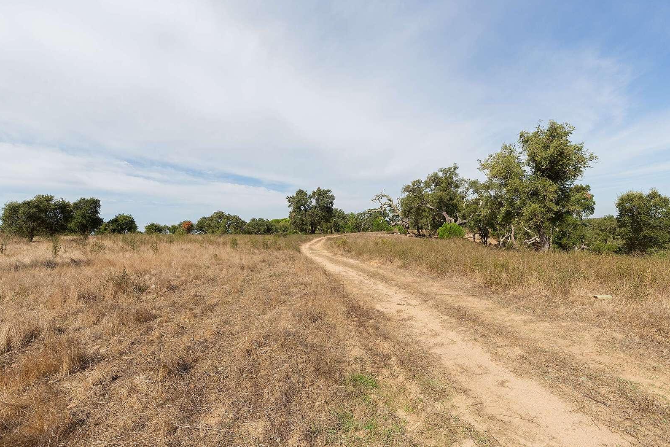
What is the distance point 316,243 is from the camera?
120 ft

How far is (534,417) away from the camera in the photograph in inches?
113

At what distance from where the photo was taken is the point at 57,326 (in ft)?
16.3

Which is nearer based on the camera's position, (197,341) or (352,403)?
(352,403)

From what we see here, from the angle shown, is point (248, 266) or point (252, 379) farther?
point (248, 266)

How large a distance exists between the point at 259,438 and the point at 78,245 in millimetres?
20352

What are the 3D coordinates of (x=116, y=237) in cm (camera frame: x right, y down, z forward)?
(-1827, 120, 2049)

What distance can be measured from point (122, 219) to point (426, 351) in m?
67.4

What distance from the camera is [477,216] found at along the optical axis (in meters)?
34.8

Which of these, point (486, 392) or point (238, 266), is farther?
point (238, 266)

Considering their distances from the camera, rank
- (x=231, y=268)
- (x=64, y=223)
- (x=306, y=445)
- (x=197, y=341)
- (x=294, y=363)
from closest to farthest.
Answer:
(x=306, y=445) → (x=294, y=363) → (x=197, y=341) → (x=231, y=268) → (x=64, y=223)

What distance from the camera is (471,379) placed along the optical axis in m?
3.63

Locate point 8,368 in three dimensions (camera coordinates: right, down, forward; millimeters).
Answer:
(-4650, 2071, 3493)

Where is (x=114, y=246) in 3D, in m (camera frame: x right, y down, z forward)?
(-14.78, 1.58, 16.42)

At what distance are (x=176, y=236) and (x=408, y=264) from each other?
23010mm

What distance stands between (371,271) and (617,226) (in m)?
40.6

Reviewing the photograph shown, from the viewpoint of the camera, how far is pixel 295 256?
18.7 metres

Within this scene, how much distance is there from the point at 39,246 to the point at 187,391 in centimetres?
2026

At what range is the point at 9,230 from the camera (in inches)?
862

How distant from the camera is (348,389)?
3.37 m

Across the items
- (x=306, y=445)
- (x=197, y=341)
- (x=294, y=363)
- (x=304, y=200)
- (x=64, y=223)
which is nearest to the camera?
(x=306, y=445)

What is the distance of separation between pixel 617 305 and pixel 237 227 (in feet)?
272

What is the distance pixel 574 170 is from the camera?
16862 mm
